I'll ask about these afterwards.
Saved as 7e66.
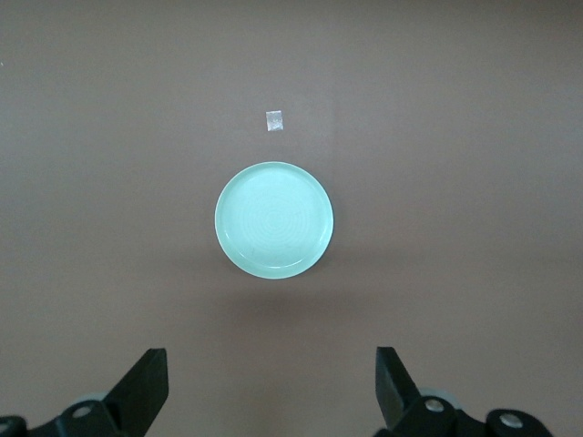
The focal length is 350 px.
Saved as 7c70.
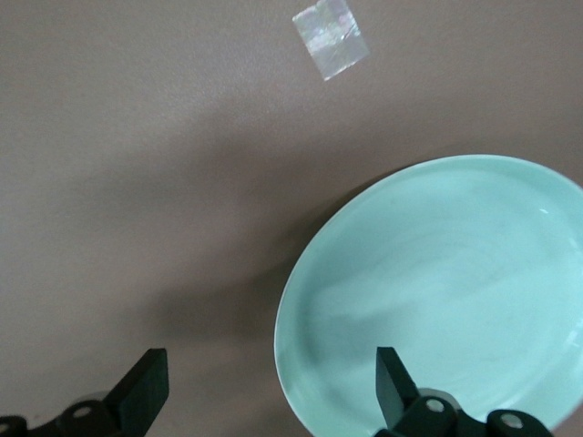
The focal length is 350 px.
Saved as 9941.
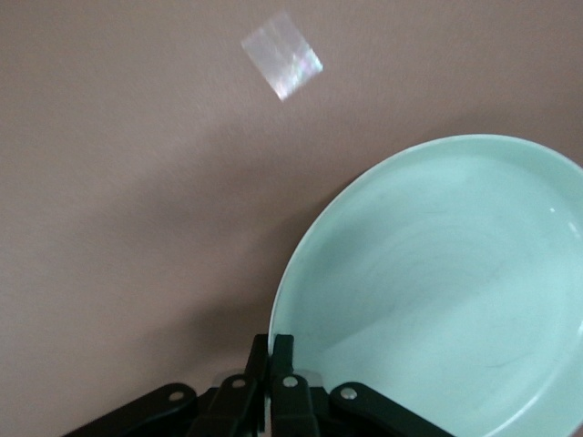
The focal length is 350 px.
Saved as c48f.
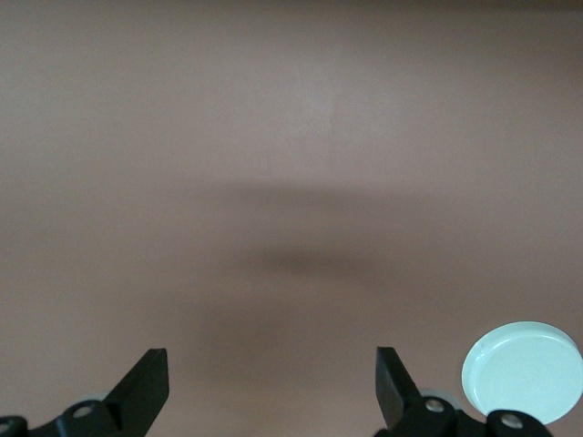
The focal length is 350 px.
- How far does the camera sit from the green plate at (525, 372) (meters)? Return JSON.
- {"answer_m": 0.528}
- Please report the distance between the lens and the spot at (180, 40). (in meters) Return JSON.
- {"answer_m": 0.474}
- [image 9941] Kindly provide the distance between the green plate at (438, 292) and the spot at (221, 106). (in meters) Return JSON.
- {"answer_m": 0.138}
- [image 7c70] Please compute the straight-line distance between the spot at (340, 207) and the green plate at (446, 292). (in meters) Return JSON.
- {"answer_m": 0.076}
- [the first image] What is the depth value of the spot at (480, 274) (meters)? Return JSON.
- {"answer_m": 0.574}
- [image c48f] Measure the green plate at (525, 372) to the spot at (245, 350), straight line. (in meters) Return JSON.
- {"answer_m": 0.429}
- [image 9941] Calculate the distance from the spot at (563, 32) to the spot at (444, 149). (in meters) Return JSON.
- {"answer_m": 0.080}
